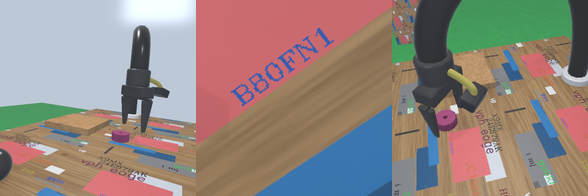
Depth estimate for the surface at x=203, y=35, please. [cm] -> 15.0
What depth does the camera see the surface at x=269, y=16 at in cm? -> 15.2
Measure the surface at x=203, y=35 to the surface at x=277, y=6, straight line. [cm] -> 2.3
need distance the surface at x=318, y=142 to the surface at x=390, y=51
[cm] -> 3.6
How far away from the viewer does the surface at x=318, y=142 sit in cm? -> 17.2
Depth estimate for the surface at x=277, y=6, please. [cm] -> 15.1
